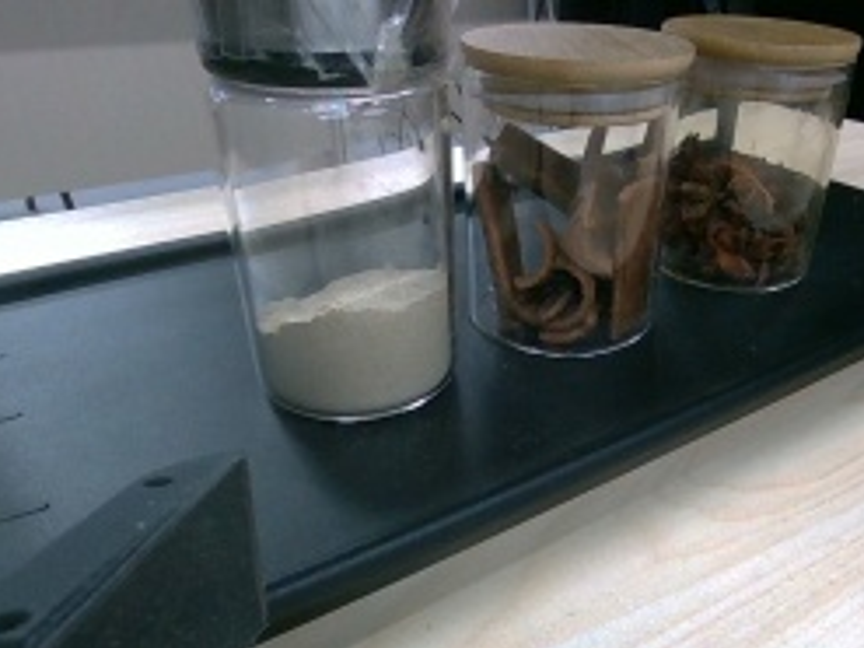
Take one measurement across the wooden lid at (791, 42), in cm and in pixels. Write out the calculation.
Real span ≈ 6.1 cm
Edges: (672, 33), (857, 48)
Apparent span = √((857 − 672)² + (48 − 33)²) = 186 px
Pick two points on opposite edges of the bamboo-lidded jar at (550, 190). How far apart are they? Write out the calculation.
Real span ≈ 5.8 cm
Edges: (470, 190), (662, 190)
Apparent span = 662 − 470 = 192 px
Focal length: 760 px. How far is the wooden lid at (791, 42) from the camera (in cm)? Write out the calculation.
Depth = focal length × real span ÷ apparent span = 760 × 6.1 ÷ 186 = 24.9 cm
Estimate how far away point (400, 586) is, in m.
0.174
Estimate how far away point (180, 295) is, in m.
0.272
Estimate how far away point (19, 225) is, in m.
0.357
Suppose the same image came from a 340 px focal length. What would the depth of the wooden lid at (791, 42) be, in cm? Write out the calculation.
Depth = focal length × real span ÷ apparent span = 340 × 6.1 ÷ 186 = 11.2 cm
